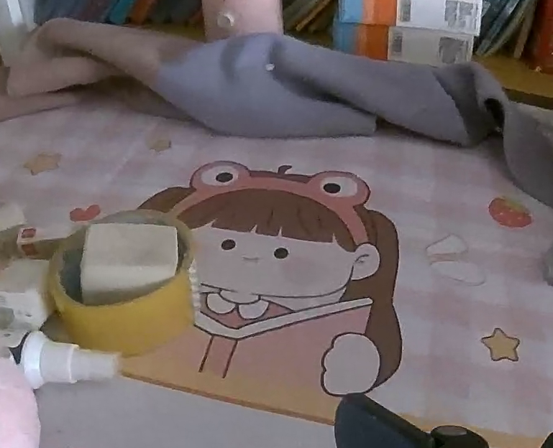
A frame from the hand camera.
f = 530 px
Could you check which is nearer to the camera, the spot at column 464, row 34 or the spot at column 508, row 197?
the spot at column 508, row 197

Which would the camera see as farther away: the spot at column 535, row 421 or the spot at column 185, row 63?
the spot at column 185, row 63

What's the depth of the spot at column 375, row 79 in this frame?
47.9 centimetres

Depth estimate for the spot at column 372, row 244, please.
37.2 centimetres

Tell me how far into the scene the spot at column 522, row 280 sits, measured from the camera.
34.6 centimetres

